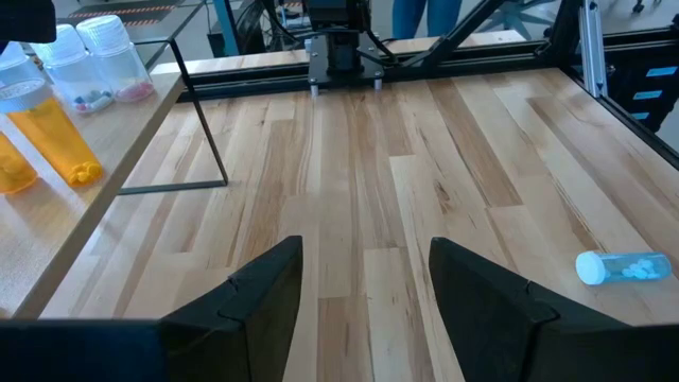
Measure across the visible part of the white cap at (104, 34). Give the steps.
Real span: about 3.1 cm
Endpoints: (85, 43), (123, 26)
Span in pixels = sqrt((123 - 85)^2 + (43 - 26)^2) = 42 px
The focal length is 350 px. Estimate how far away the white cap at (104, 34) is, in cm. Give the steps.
Depth = focal length * real span / span in pixels = 350 * 3.1 / 42 = 25.8 cm
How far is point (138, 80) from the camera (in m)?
0.292
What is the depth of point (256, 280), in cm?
7.3
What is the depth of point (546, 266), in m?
0.307
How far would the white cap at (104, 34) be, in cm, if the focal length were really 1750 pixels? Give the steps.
Depth = focal length * real span / span in pixels = 1750 * 3.1 / 42 = 129.2 cm
